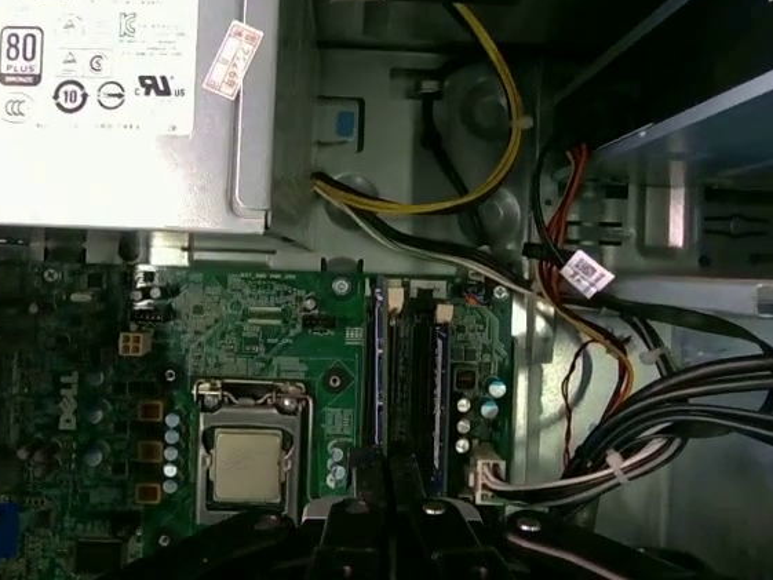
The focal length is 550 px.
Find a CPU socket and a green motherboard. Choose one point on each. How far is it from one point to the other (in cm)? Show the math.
CPU socket: pixel (254, 427), depth: about 24.4 cm
Green motherboard: pixel (163, 401), depth: about 24.6 cm
Offset in the image plane: about 4.3 cm
Depth offset = 24.6 - 24.4 = 0.2 cm
Total distance = sqrt(offset in the image plane^2 + depth offset^2) = sqrt(4.3^2 + 0.2^2) = 4.3 cm
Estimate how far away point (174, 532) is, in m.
0.245
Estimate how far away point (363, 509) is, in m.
0.109
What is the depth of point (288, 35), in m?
0.127
